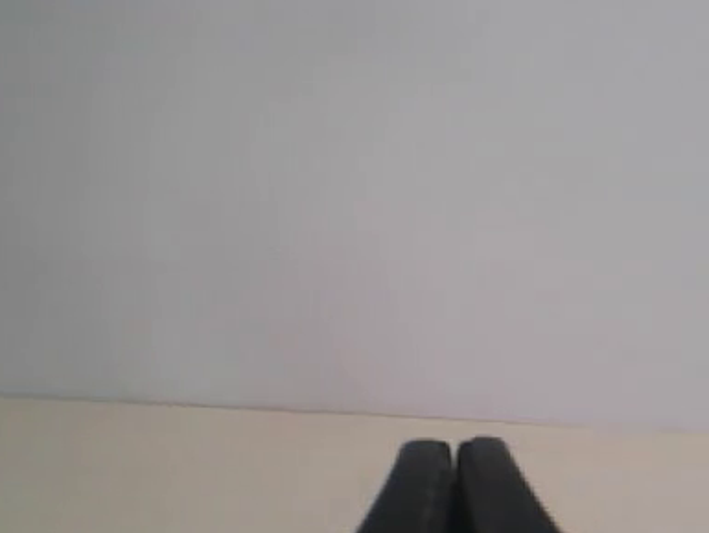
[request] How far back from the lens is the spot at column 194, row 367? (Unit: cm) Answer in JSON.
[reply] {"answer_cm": 83.8}
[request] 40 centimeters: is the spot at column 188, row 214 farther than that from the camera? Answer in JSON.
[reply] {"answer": true}
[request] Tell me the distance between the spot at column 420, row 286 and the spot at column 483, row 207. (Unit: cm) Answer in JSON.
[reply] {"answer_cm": 9.0}
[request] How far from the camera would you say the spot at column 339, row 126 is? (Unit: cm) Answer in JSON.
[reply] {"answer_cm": 70.3}
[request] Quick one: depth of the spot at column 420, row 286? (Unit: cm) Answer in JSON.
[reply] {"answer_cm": 75.2}
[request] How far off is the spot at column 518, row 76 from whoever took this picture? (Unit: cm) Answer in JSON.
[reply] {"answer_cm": 65.5}
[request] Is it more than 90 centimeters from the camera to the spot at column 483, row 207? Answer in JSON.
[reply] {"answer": false}
